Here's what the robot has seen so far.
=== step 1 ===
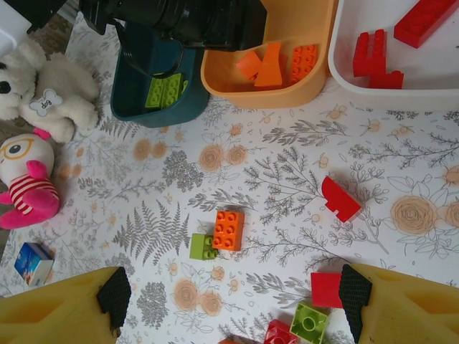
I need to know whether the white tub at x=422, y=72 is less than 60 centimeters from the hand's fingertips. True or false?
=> True.
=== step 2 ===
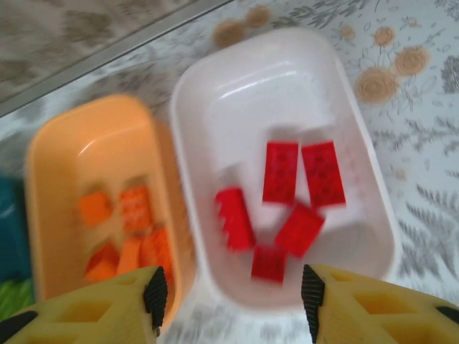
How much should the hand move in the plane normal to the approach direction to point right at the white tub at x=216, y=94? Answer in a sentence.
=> Move 2 centimeters to the left and 2 centimeters up to align with the white tub at x=216, y=94.
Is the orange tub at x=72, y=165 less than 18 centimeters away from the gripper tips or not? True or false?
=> False.
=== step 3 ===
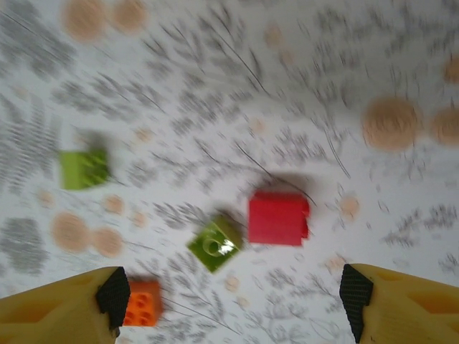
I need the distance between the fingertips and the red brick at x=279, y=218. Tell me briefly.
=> Something like 10 centimeters.
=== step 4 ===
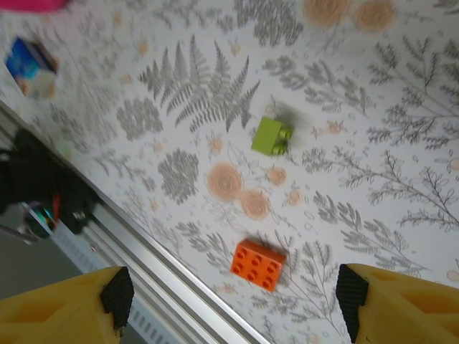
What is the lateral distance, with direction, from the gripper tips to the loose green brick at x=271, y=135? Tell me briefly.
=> Close to 3 centimeters to the right.
